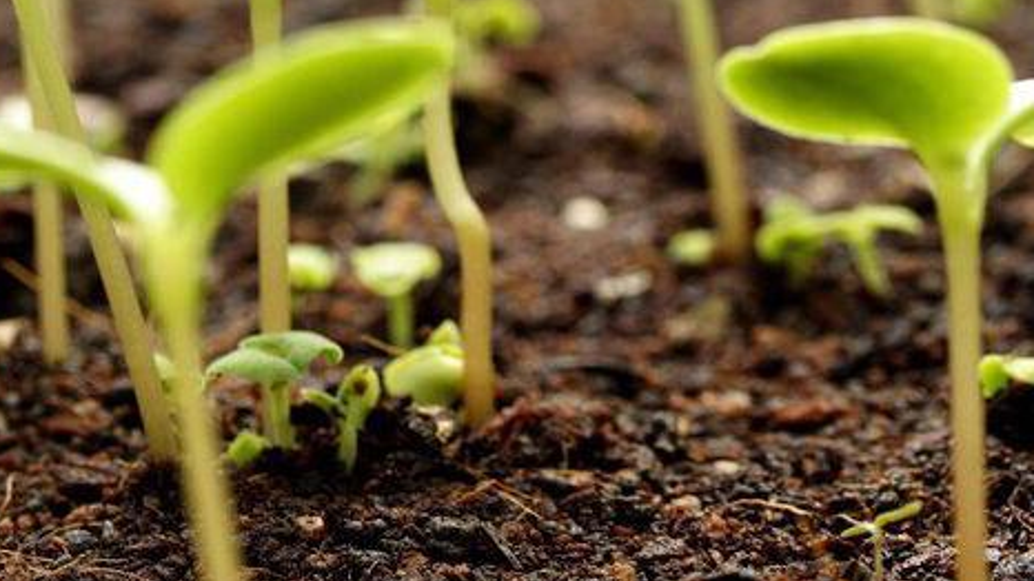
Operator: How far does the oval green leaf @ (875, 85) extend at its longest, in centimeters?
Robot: 2.0cm
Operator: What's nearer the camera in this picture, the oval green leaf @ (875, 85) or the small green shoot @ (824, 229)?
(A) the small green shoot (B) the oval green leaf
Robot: B
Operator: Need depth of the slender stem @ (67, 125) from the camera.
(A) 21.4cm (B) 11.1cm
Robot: A
